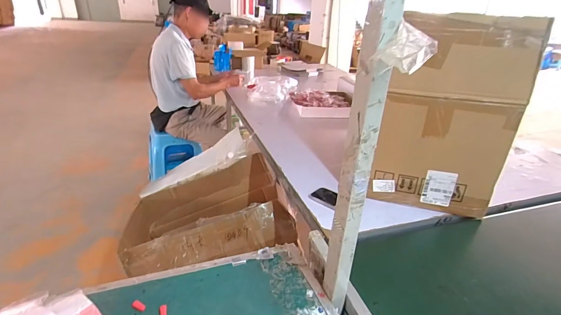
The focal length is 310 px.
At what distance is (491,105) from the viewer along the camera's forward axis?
2.406 ft

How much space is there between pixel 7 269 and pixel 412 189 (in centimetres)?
201.2

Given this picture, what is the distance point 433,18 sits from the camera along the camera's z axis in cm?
72.8

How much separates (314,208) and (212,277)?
34.2cm

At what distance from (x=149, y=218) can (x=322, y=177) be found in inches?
36.16

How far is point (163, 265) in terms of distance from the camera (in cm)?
110.9

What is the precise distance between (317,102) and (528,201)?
1067 millimetres

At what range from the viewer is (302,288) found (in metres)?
0.628

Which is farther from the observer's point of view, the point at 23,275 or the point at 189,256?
the point at 23,275

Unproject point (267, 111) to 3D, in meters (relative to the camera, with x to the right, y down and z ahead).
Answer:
(-0.081, -0.290, 1.936)

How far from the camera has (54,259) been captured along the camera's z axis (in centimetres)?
170.3

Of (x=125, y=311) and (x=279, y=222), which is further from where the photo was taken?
(x=279, y=222)

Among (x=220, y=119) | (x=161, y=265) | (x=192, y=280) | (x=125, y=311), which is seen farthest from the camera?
(x=220, y=119)

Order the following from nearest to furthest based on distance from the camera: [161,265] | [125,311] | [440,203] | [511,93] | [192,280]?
[125,311] < [192,280] < [511,93] < [440,203] < [161,265]

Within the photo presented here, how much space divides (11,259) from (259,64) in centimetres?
222.0

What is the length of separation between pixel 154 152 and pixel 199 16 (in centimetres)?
89.4

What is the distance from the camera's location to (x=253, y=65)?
2.799 m

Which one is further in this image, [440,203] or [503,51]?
[440,203]

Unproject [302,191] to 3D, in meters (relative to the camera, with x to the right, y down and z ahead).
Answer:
(0.068, 0.104, 0.948)

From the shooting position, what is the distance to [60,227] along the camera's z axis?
190.2cm

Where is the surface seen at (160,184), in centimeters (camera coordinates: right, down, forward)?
(-56.3, 12.9, 143.7)

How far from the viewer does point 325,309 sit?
584 millimetres

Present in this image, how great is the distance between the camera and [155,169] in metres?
1.996
